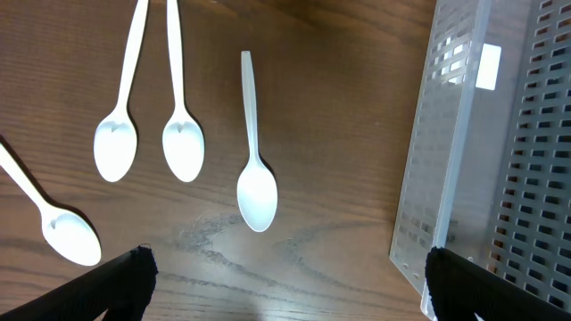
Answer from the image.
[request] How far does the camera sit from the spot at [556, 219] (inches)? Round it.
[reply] 9 in
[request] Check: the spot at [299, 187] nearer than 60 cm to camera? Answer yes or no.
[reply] yes
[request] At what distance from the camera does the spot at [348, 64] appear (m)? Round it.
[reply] 0.28 m
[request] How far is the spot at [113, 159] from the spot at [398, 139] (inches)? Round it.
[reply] 11 in
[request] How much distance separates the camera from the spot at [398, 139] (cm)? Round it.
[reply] 29 cm
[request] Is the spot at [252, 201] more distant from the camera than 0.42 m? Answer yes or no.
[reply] no
